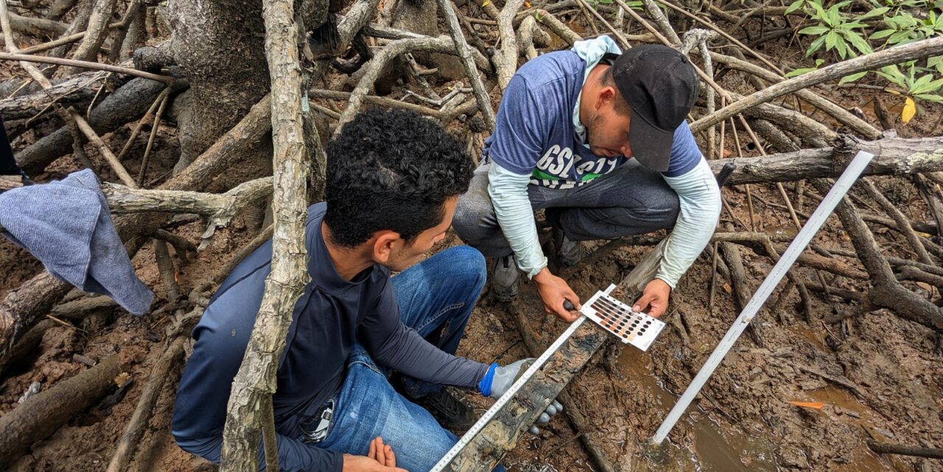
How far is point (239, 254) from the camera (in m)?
2.256
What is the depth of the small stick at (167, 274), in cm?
228.3
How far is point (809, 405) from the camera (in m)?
2.385
